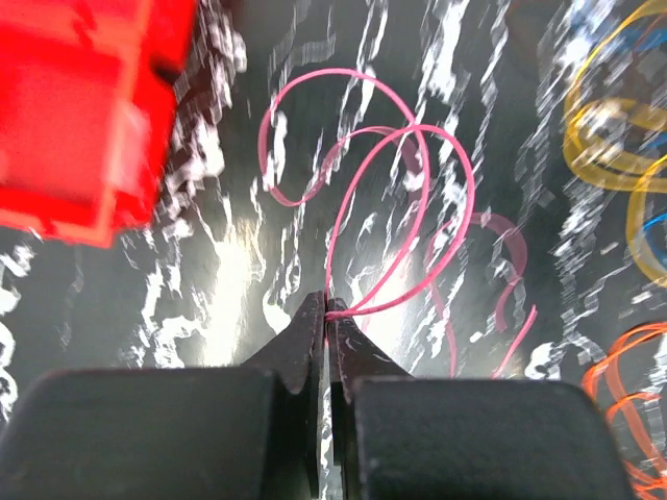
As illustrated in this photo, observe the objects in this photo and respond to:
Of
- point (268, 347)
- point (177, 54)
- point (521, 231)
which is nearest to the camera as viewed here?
point (268, 347)

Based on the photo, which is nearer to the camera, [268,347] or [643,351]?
[268,347]

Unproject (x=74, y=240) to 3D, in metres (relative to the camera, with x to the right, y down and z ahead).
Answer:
(-0.202, -0.011, 0.312)

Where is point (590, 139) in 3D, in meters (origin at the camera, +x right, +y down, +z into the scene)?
(0.195, -0.088, 0.308)

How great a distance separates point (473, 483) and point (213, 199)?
30.5 cm

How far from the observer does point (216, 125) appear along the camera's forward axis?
30.5 centimetres

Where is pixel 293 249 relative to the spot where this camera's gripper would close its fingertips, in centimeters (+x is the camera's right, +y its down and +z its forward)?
(-3.0, -2.3, 16.5)

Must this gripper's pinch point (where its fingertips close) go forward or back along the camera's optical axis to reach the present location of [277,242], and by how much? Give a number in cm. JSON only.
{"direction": "forward", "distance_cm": 16.4}

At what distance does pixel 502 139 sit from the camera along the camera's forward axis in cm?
30.7

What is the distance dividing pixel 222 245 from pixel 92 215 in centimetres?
9.1

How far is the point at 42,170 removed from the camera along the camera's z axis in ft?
0.990

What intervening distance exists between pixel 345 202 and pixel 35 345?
0.270 metres

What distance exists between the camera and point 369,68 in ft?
0.990

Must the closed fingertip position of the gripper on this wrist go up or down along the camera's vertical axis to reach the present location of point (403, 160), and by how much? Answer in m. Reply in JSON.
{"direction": "up", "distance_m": 0.090}

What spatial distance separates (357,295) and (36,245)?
252 mm

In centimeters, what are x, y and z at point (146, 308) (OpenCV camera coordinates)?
(-14.8, 4.3, 31.7)

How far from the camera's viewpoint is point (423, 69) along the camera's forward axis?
0.302 meters

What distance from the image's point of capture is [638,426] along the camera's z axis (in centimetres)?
32.9

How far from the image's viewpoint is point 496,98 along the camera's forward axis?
305 mm

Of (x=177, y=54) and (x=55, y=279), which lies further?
(x=55, y=279)

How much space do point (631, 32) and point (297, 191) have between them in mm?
276

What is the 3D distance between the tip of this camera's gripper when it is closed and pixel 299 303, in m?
0.172

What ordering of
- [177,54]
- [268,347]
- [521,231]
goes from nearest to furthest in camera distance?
[268,347], [177,54], [521,231]

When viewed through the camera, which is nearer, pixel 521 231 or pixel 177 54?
pixel 177 54

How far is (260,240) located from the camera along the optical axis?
1.027 ft

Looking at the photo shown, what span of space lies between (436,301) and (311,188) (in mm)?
131

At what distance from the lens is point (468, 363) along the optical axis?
12.72 inches
